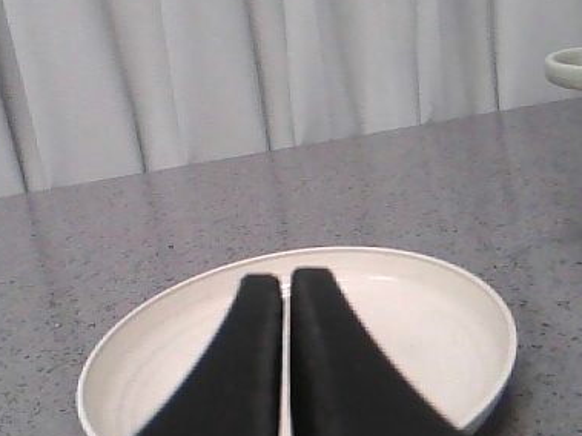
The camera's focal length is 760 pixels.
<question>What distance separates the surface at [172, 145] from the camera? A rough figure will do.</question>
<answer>About 78 centimeters from the camera.</answer>
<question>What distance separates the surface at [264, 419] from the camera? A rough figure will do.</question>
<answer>About 8 centimeters from the camera.</answer>
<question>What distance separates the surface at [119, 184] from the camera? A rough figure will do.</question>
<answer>About 75 centimeters from the camera.</answer>
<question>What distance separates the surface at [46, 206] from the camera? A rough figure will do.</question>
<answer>About 72 centimeters from the camera.</answer>
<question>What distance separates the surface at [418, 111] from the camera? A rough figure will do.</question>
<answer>About 79 centimeters from the camera.</answer>
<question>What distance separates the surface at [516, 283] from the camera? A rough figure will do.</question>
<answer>About 44 centimeters from the camera.</answer>
